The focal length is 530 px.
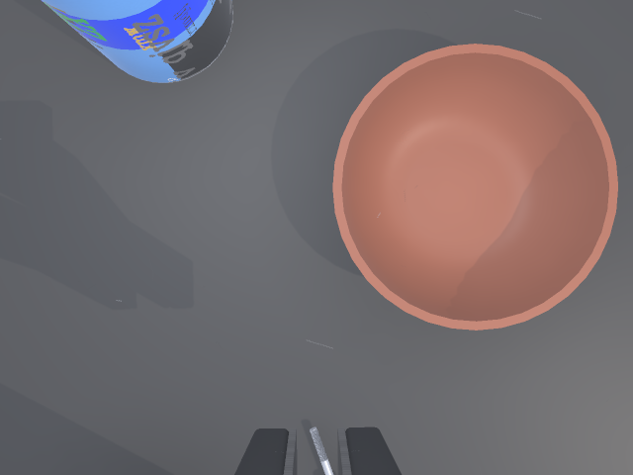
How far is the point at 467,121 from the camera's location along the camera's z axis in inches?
7.92

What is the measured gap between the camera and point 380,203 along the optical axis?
0.200m

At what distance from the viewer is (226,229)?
0.206 metres

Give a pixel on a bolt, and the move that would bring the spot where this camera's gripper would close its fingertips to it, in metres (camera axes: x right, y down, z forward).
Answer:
[320, 451], offset (0.001, 0.025, 0.071)

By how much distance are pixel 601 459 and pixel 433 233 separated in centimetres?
11.0

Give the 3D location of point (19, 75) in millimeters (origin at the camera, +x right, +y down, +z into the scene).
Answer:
(-114, -62, 205)

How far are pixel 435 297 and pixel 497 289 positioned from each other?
23mm

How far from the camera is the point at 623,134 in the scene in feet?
0.680

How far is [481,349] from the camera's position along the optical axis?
20.7 cm

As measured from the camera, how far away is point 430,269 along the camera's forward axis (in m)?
0.199

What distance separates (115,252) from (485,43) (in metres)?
0.164

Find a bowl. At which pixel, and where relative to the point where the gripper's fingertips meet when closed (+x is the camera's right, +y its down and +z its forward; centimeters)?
[475, 187], offset (6.0, -7.4, 7.2)

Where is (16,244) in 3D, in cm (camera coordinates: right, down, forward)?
(-11.5, 0.3, 20.5)

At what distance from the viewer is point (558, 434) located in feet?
0.680

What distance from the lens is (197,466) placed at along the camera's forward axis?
20.6 cm

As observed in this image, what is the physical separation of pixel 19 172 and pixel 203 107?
0.246ft
